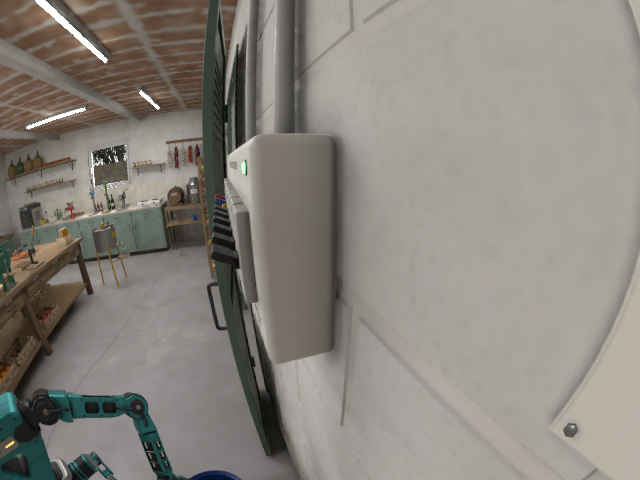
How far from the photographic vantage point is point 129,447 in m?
0.955

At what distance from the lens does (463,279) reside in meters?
0.100

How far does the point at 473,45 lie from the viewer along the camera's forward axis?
0.231 feet

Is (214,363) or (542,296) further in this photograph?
(214,363)

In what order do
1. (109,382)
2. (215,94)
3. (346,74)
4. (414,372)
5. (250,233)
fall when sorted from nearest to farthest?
(414,372) → (346,74) → (250,233) → (215,94) → (109,382)

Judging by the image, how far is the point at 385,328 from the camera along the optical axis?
16.7 centimetres

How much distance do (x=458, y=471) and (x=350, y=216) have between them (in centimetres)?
18.7

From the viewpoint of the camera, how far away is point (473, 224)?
0.092 metres

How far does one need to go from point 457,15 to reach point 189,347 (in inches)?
98.61

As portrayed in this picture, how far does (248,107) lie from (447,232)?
0.523 metres

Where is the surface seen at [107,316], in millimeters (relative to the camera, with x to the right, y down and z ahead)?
(-2451, 883, 2248)

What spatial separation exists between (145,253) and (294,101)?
5094mm

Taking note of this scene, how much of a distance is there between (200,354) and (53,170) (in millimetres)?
5289

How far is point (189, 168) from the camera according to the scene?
14.922ft

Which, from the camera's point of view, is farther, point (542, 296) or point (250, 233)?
point (250, 233)

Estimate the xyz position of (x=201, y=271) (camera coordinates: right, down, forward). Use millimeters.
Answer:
(-1720, 457, 3535)

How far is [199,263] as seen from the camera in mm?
3814

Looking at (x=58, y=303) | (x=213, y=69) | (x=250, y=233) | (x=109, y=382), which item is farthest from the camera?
(x=58, y=303)

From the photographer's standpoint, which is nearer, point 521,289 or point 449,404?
point 521,289

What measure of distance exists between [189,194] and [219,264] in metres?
4.251

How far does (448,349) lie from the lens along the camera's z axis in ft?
0.360

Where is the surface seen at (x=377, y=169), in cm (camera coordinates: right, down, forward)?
(3.4, -4.2, 15.1)

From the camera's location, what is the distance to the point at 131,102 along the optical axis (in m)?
2.854
